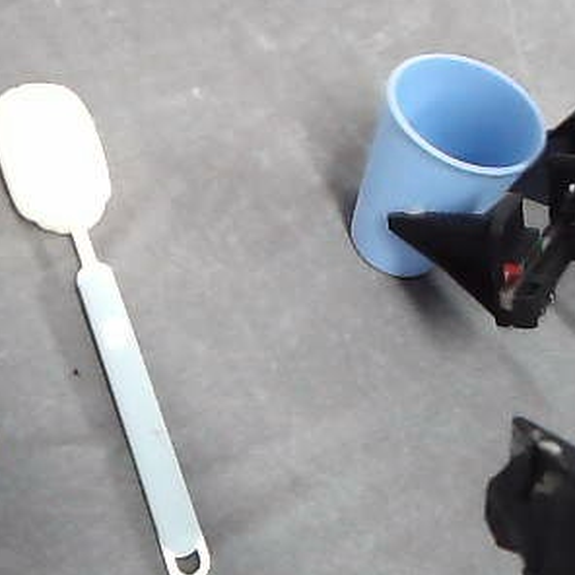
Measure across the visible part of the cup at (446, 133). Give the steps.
Real span ≈ 11.9 cm
Edge pixels: (352, 233), (503, 74)
Span in the image = √((503 − 352)² + (233 − 74)²) = 219 px
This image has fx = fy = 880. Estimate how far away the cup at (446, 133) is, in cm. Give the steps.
Depth = focal length × real span / span in the image = 880 × 11.9 / 219 = 47.8 cm
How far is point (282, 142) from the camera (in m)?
0.564
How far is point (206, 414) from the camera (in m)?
0.439
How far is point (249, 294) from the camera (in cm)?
48.7
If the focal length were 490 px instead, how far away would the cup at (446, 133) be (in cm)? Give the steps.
Depth = focal length × real span / span in the image = 490 × 11.9 / 219 = 26.6 cm
